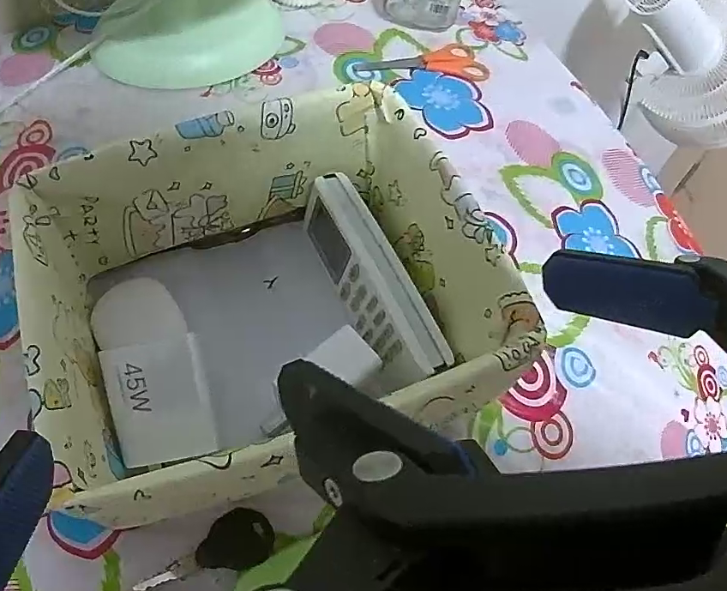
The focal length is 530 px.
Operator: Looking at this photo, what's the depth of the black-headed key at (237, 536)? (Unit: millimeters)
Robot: 236 mm
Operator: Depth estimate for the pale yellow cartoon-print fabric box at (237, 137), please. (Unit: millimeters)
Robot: 243 mm
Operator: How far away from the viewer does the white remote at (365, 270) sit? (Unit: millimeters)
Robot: 266 mm
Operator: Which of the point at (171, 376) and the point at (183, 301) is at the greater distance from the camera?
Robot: the point at (183, 301)
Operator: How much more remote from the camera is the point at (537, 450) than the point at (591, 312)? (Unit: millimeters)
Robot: 139 mm
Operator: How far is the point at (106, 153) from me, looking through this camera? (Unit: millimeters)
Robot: 215 mm
